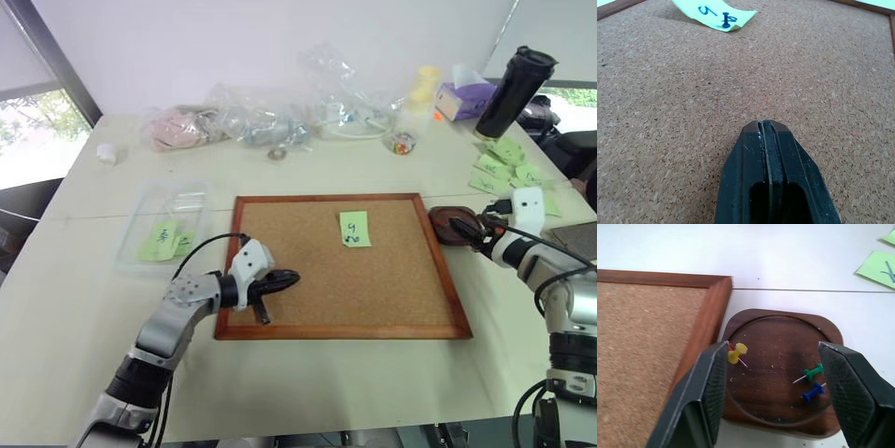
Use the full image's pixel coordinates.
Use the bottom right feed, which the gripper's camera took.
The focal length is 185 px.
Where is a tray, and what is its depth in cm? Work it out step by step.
Position in the image: (783, 325)
Opposite edges: (780, 432), (783, 311)
Size in the image = √((783 - 780)² + (432 - 311)²) = 121 px
Real size ≈ 9.0 cm
Depth = focal length · real size / size in the image = 185 · 9.0 / 121 = 13.8 cm
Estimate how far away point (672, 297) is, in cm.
17.1
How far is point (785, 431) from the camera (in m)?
0.11
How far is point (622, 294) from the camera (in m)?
0.18
